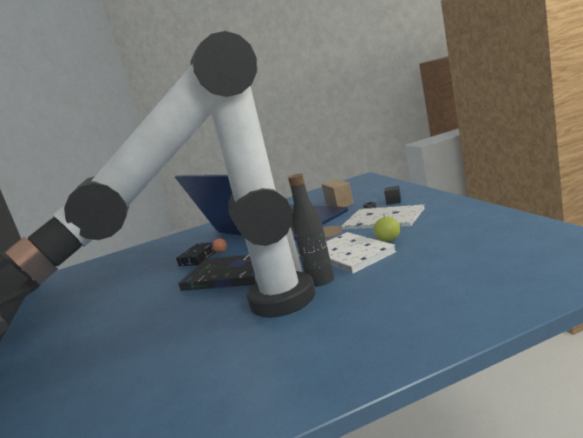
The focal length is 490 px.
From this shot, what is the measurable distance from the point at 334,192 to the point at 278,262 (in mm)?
602

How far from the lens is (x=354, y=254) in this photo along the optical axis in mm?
1093

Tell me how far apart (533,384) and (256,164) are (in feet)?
4.905

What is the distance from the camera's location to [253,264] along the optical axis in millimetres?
954

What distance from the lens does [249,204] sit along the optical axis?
2.878ft

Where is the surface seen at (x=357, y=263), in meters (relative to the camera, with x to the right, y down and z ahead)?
(0.140, 0.095, 1.044)

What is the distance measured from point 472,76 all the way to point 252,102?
1.540 metres

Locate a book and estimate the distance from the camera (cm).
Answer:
(357, 251), 110.4 cm

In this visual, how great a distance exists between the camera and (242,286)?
1119mm

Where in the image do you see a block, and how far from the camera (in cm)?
(337,193), 149.8 cm

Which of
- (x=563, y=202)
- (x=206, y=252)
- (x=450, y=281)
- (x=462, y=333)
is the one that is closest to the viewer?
(x=462, y=333)

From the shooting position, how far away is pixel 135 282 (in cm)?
132.4

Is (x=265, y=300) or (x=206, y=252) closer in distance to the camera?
(x=265, y=300)

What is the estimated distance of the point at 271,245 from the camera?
92.3cm

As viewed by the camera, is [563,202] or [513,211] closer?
[513,211]

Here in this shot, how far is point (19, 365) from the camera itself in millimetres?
1012

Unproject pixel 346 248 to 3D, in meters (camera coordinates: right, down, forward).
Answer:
(0.127, 0.067, 1.139)

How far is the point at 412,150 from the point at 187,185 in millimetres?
1338

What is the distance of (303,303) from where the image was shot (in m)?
0.940
